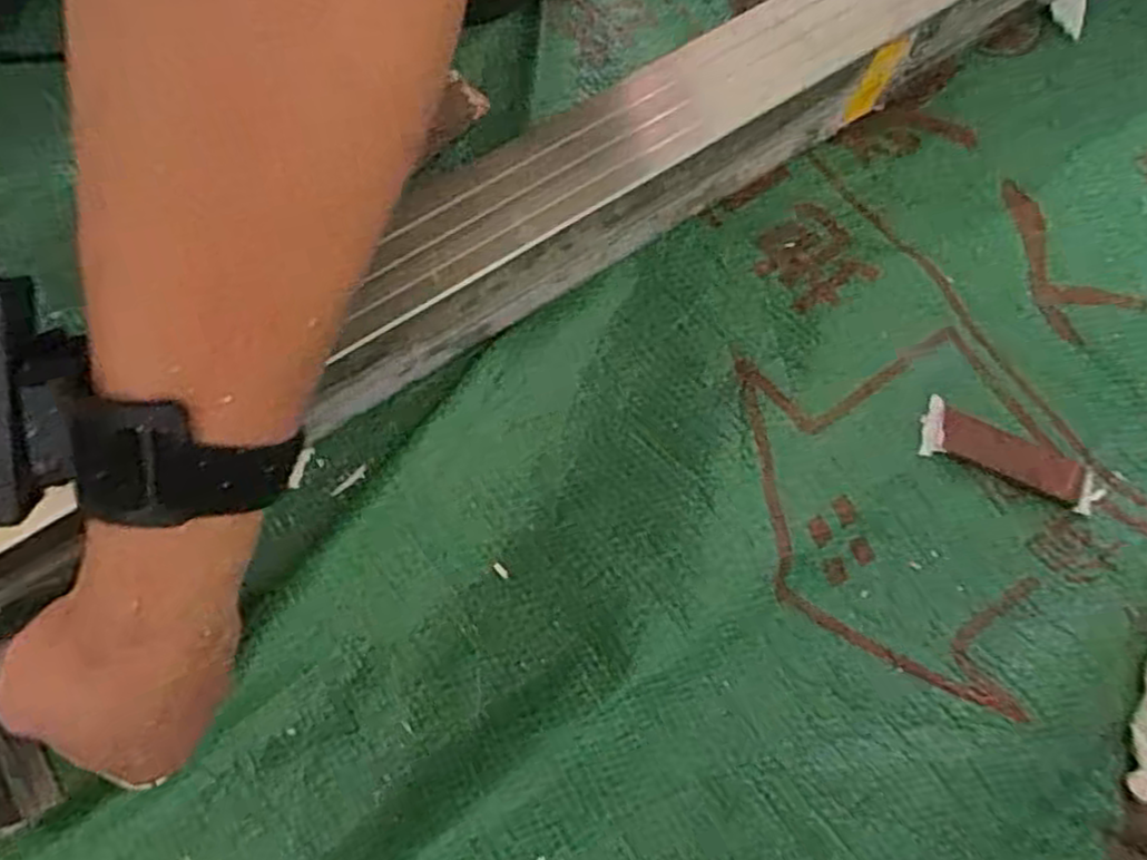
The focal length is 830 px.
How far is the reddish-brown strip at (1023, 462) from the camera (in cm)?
40.5
